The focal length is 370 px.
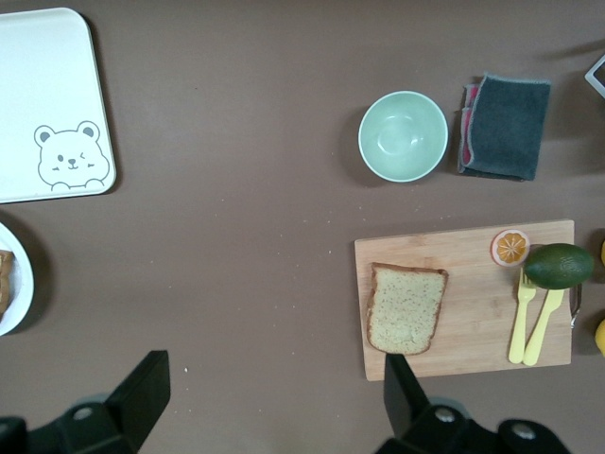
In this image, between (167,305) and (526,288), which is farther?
(167,305)

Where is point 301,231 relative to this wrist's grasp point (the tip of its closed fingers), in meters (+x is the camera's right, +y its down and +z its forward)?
(0.005, -0.055, 0.412)

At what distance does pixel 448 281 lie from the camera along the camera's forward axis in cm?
56.6

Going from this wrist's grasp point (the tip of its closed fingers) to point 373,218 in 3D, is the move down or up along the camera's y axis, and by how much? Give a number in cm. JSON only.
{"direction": "up", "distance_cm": 7.6}

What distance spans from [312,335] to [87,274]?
38.8 centimetres

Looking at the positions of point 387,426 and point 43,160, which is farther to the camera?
point 387,426

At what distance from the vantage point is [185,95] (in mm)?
546

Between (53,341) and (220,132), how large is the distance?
467mm

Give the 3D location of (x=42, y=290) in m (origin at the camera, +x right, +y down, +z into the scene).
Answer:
(-0.445, 0.105, 0.613)

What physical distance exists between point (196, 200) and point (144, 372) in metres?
0.469

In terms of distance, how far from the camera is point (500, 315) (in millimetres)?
572

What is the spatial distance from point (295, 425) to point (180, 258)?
35.2cm

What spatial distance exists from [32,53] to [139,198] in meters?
0.259

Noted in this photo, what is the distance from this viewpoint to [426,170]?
49.9 centimetres

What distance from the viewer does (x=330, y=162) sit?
0.555 metres

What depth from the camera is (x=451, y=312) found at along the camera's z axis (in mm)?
575

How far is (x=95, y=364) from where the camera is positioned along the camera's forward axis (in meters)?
0.633

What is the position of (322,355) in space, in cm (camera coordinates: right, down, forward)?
(3.0, 21.2, 61.2)

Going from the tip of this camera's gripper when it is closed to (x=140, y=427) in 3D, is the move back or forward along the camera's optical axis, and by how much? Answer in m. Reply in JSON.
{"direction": "back", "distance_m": 0.041}

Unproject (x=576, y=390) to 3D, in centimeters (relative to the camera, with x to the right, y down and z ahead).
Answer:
(45.1, 26.8, 60.2)

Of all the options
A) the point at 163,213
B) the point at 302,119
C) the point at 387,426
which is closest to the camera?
the point at 302,119

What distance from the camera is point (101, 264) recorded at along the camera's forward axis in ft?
1.969

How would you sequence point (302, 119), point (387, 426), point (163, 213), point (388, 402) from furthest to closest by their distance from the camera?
point (387, 426) → point (163, 213) → point (302, 119) → point (388, 402)

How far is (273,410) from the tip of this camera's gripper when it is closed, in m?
0.537

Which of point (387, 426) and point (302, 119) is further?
point (387, 426)

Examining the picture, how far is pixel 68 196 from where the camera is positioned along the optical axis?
0.581 m

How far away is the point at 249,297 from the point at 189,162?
0.235 metres
